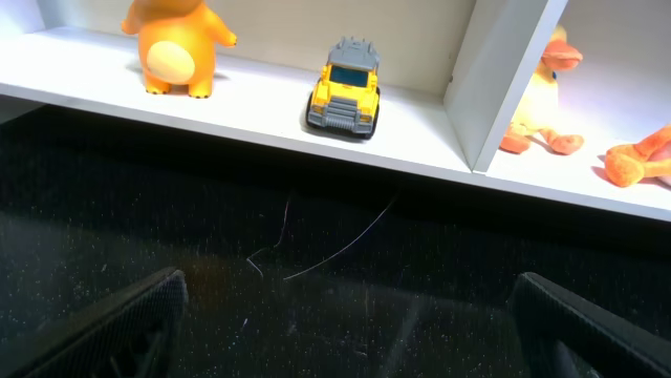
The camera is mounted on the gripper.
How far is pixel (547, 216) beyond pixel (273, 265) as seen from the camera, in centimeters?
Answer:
around 13.3 cm
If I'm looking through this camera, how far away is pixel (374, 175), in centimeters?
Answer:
around 44.3 cm
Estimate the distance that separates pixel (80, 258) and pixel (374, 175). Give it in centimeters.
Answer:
around 32.0 cm
